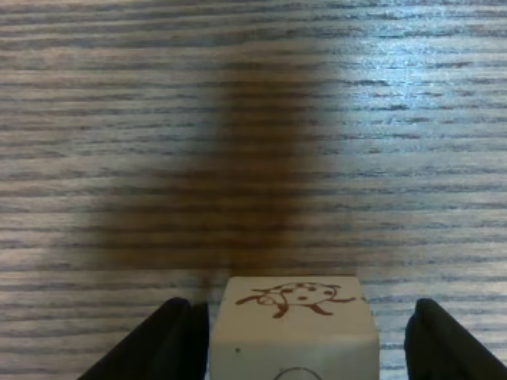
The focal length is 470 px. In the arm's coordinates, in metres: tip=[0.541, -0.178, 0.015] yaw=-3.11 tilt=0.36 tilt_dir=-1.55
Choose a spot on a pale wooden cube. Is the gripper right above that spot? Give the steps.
Pale wooden cube: at (294, 344)
Where the gripper would land: (286, 326)
Offset right in the picture ≈ 0.002 m
Offset up in the picture ≈ 0.002 m
Picture right, in the arm's axes = (cos(yaw), sin(yaw)) = (cos(-3.11), sin(-3.11)) = (-1.000, -0.032)
Picture up, in the arm's axes = (-sin(yaw), cos(yaw)) = (0.032, -1.000)
Move = offset right × picture right + offset up × picture up = 0.002 × (-1.000, -0.032) + 0.002 × (0.032, -1.000) = (-0.002, -0.002) m
Target = tip + move = (0.541, -0.178) + (-0.002, -0.002) = (0.539, -0.180) m
Length of the move = √((-0.002)² + (-0.002)²) = 0.003 m
Lined up (within 0.02 m)? 0.003 < 0.02, so yes
